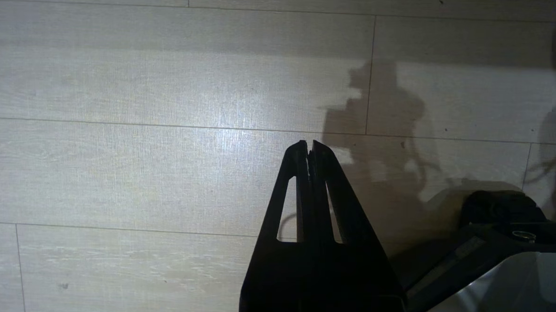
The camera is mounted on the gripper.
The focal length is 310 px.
how much further is the spot at (204, 303) than the spot at (454, 7) from the cam
Use m. Along the optical axis, the spot at (204, 303) is offset behind the spot at (454, 7) by 0.100 meters.
closest to cam between the spot at (138, 89) and the spot at (546, 299)? In the depth comparison of the spot at (138, 89) and the spot at (546, 299), the closer one is the spot at (546, 299).
Tell me the distance from the viewpoint to the spot at (160, 175). Use m. The camera depth at the spot at (160, 175) is 0.550 meters.
